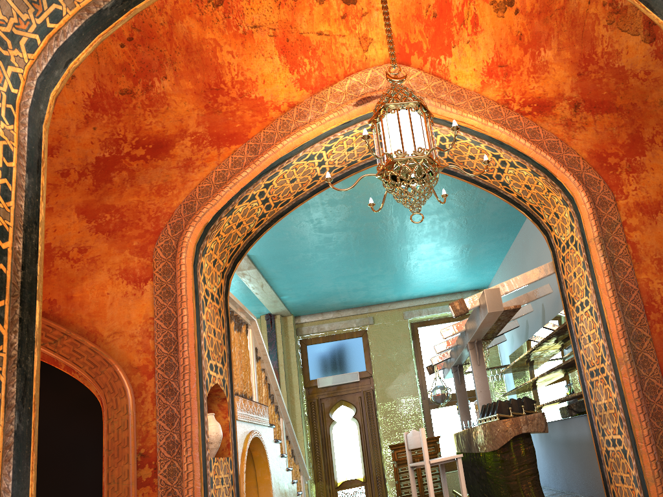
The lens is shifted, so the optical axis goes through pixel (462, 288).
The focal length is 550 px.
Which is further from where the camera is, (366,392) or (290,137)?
(366,392)

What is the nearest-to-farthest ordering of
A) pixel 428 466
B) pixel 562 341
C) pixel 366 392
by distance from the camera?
pixel 428 466
pixel 562 341
pixel 366 392

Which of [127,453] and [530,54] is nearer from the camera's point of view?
[127,453]

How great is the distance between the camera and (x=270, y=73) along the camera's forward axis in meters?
5.15

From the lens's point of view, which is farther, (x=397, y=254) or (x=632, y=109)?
(x=397, y=254)

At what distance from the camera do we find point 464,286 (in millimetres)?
12625

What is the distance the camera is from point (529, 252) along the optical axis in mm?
9356

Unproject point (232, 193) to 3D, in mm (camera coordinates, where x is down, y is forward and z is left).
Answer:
(-845, 4948, 2099)

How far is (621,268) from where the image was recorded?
204 inches

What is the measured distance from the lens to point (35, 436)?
239 cm

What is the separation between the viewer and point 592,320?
5444 millimetres

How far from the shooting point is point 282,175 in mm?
5456

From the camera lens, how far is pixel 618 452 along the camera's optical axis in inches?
206

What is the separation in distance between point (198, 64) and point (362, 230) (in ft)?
12.2

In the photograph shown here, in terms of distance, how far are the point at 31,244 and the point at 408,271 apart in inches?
327

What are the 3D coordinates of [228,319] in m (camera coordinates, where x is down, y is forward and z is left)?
(0.33, 5.73, 2.44)

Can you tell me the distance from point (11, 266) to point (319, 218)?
17.9 feet

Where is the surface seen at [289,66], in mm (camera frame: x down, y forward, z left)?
(-2076, 5163, 1678)

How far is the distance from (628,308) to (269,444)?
4642 mm

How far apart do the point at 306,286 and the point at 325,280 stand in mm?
430

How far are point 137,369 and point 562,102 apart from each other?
4576mm

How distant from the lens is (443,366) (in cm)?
1080

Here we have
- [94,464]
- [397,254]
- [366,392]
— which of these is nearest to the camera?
[94,464]
